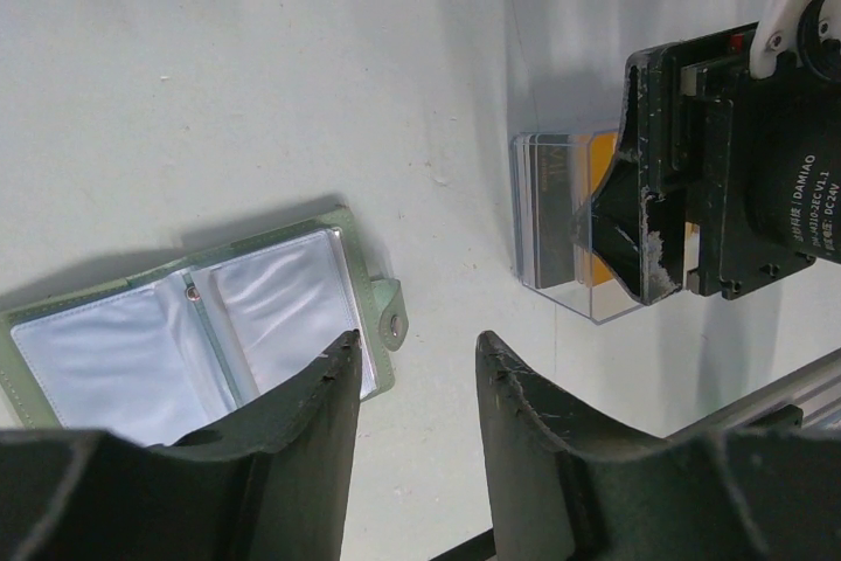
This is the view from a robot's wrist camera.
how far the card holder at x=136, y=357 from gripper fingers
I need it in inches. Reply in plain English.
The fingertips are 5.5 in from the card holder at x=136, y=357.

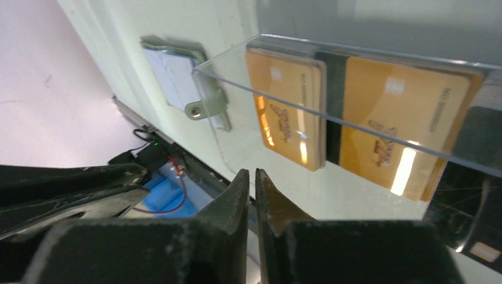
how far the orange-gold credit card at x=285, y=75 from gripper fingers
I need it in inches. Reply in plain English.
The fingertips are 2.5 in from the orange-gold credit card at x=285, y=75.

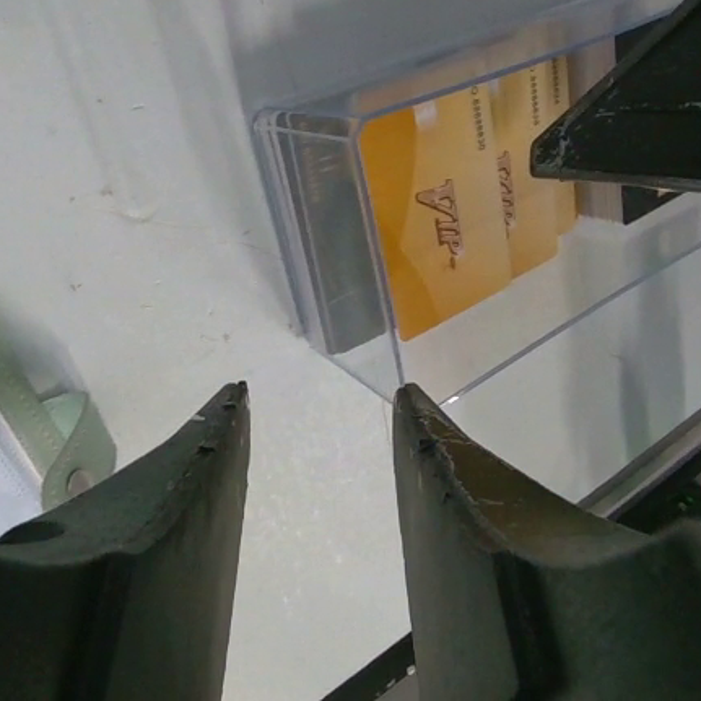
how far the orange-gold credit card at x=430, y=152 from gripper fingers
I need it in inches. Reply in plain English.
The fingertips are 4.6 in from the orange-gold credit card at x=430, y=152.

